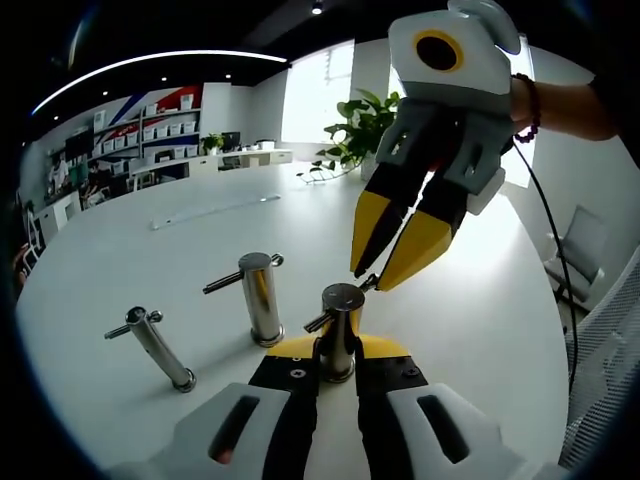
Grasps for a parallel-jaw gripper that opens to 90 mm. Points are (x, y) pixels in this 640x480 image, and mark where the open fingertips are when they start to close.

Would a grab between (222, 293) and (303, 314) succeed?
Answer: Yes

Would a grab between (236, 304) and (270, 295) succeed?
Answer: No

